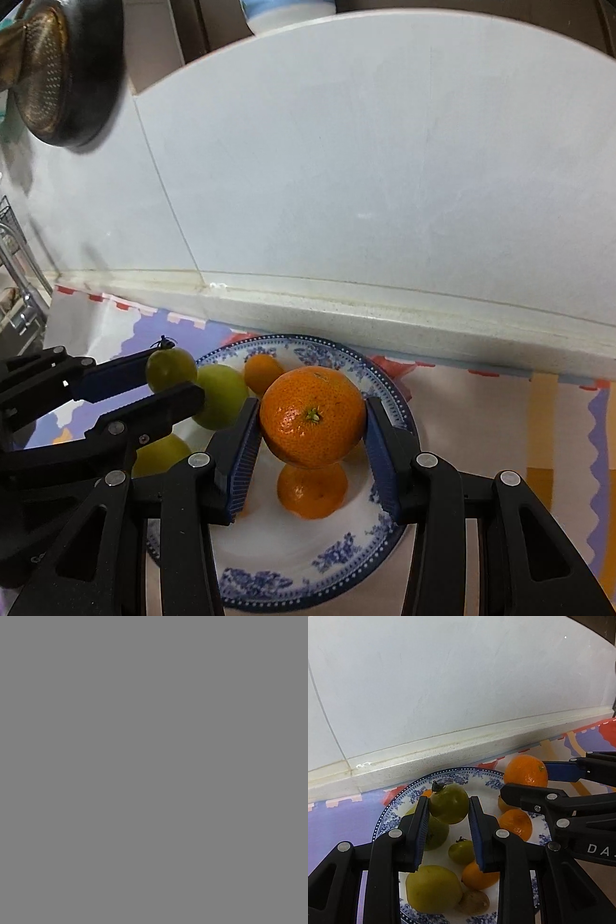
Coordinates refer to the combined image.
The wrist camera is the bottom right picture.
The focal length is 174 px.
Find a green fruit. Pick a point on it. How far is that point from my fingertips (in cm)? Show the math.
Where the fingertips would meet: at (447, 802), depth ≈ 13.1 cm
Green fruit: at (450, 804), depth ≈ 10.6 cm
Ahead = object depth - fingertip depth = 10.6 - 13.1 = -2.5 cm
Right of the fingertips ≈ 0.1 cm
Down from the fingertips ≈ -0.5 cm
Total distance = √(ahead² + right² + down²) = √((-2.5)² + 0.1² + (-0.5)²) = 2.6 cm
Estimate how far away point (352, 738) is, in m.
0.19
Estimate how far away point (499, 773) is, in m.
0.24
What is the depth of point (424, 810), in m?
0.10
